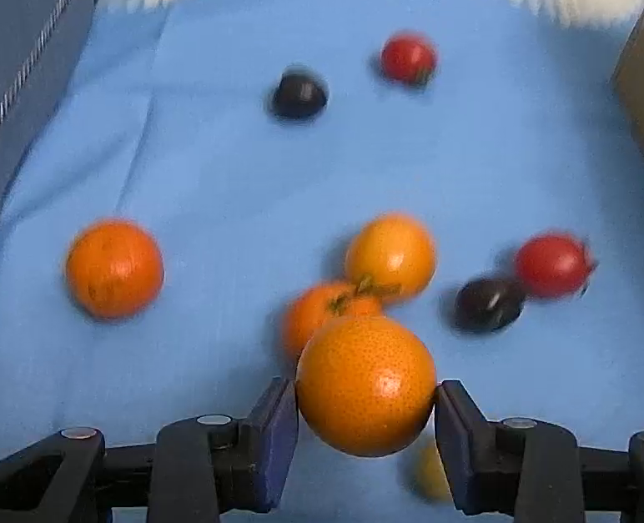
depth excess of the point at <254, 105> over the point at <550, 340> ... 73 mm.
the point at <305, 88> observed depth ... 314 mm.
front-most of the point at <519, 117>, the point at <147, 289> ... The point at <147, 289>.
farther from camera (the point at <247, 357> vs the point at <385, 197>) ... The point at <385, 197>.
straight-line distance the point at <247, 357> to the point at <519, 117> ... 218 mm.
